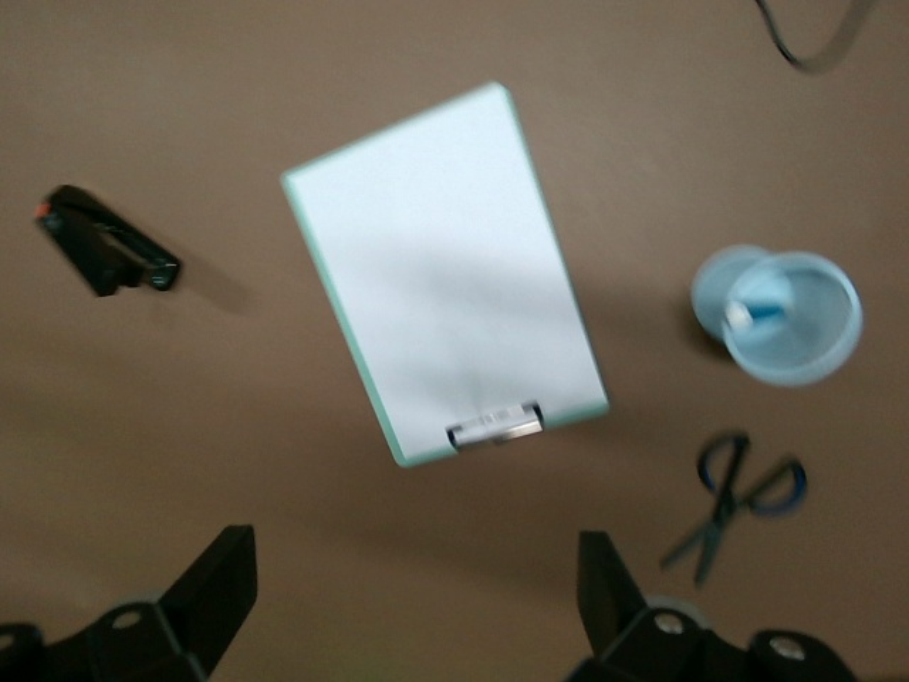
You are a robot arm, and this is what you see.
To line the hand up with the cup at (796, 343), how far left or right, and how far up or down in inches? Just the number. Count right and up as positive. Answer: (+11.1, +1.1)
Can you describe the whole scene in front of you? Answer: I'm looking down at a brown surface with a clipboard holding blank white paper in the middle. A black stapler lies to the left, and a light blue cup with something blue and white inside sits to the right, above a pair of open scissors. My two black gripper fingers show at the bottom, and a bit of dark cable is at the top right.
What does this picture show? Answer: It shows a slightly blurry view from above of office supplies spread out on a brown surface, with black gripper fingers at the bottom edge.
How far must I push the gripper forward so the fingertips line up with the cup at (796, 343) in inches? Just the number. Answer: 10.8
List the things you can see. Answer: A clipboard with white paper, a black stapler, a light blue cup with an item inside, scissors, part of a dark cable and my gripper fingers.
